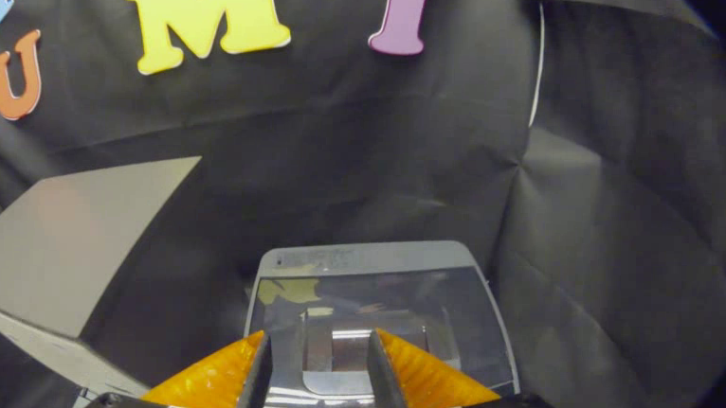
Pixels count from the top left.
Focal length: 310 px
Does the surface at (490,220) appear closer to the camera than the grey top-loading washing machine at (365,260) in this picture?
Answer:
no
